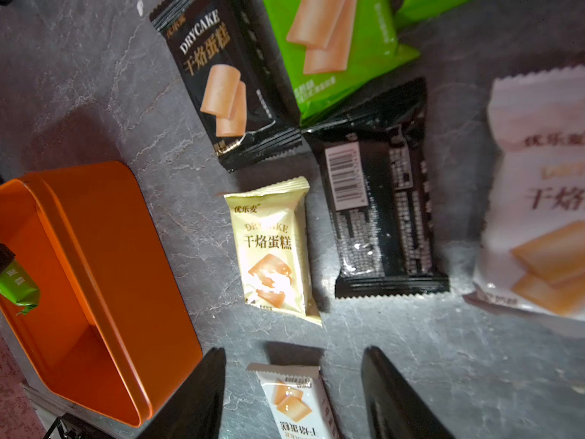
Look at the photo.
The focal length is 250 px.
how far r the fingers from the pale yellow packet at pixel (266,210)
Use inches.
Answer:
Roughly 2.8 inches.
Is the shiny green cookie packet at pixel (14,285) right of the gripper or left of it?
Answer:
Left.
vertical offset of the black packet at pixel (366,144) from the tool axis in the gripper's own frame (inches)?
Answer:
Up: 2.6 inches.
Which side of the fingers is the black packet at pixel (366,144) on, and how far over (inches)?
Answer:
Right: 1.2 inches.
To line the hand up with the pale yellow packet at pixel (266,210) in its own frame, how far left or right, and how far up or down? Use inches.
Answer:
Left: 0.6 inches, up: 1.2 inches.
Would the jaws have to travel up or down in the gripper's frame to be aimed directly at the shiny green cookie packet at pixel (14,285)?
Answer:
Down.
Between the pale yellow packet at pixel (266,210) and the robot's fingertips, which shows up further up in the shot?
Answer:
The pale yellow packet at pixel (266,210).
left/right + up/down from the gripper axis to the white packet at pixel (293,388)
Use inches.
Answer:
Right: 0.0 inches, down: 3.3 inches.
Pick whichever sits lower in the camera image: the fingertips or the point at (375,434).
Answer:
The point at (375,434).
